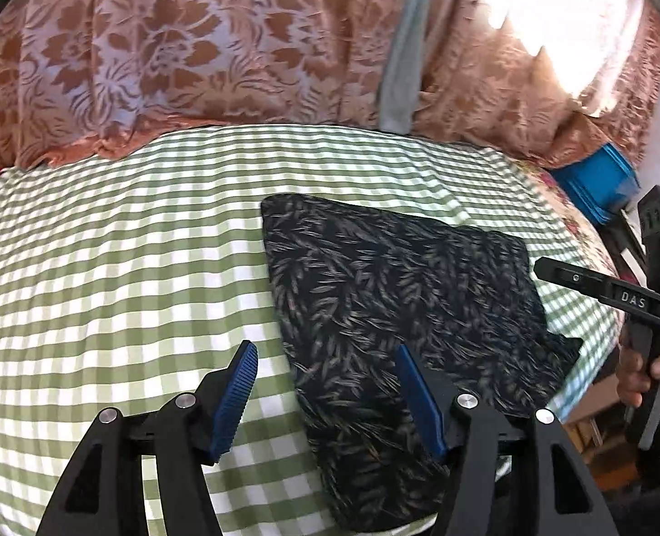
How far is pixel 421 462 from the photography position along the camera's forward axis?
0.10 metres

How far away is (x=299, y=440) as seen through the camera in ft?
0.52

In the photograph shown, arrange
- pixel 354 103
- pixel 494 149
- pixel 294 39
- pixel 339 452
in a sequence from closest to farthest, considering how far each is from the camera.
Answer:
pixel 339 452, pixel 294 39, pixel 354 103, pixel 494 149

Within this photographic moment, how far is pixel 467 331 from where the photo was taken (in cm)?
18.2

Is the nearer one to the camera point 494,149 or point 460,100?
point 460,100

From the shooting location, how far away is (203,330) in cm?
19.8

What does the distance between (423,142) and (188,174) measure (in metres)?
0.46

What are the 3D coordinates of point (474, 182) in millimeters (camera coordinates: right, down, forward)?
(293, -175, 499)

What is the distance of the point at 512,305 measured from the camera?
21.5 cm

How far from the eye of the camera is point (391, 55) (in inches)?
14.82

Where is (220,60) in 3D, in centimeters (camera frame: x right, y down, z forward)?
(-17.0, -32.7, 32.7)

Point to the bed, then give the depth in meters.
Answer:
(100, 255), 0.209 meters

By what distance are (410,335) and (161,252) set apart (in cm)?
22.3

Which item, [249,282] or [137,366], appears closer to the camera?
[137,366]

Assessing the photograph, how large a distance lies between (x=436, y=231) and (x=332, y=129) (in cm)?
33.2

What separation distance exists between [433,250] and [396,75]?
1.285 ft

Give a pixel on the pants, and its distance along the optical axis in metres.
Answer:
(387,319), 0.166 metres

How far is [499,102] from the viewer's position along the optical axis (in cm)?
46.6

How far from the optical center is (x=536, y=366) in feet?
0.58

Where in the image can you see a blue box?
(601, 187)
